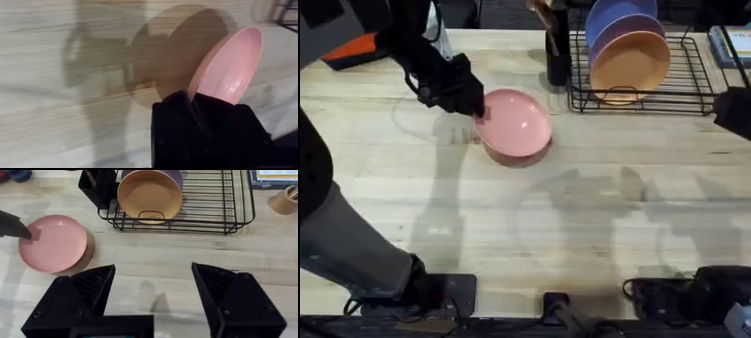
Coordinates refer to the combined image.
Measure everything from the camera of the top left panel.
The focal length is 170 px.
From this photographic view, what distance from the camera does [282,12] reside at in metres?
0.324

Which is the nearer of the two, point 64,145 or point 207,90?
point 207,90

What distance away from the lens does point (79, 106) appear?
23.9 cm

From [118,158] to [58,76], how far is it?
7.81 inches

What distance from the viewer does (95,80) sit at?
231 millimetres

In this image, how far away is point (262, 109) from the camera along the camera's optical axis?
49.2 cm

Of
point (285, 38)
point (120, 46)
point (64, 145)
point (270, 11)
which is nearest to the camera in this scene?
point (120, 46)

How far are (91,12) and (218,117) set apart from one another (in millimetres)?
171

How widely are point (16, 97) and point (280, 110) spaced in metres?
0.675

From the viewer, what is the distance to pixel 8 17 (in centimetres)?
16.4

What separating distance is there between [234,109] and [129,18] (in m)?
0.155

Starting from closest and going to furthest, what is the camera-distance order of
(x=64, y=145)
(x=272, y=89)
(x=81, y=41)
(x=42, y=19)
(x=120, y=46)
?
(x=42, y=19)
(x=81, y=41)
(x=120, y=46)
(x=64, y=145)
(x=272, y=89)

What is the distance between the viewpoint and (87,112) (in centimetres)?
24.9

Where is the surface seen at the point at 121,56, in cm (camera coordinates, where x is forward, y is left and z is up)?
(23.0, 3.7, 3.7)

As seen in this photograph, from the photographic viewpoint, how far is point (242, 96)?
41.1 cm

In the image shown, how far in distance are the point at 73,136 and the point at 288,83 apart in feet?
1.819

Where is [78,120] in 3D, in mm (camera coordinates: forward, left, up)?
(248, 102, -53)

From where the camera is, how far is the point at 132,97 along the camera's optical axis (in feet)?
0.889

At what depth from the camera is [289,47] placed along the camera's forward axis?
394 mm

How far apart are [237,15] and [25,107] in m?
0.334

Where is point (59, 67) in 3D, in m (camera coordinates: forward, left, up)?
(0.204, 0.106, 0.019)

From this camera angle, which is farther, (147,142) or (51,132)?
(147,142)

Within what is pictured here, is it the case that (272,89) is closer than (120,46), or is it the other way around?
(120,46)
